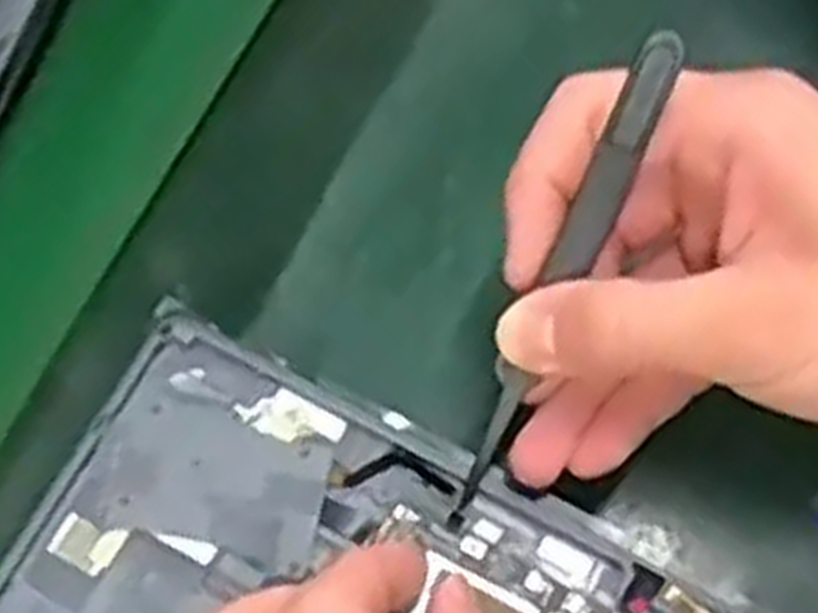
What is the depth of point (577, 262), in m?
0.31
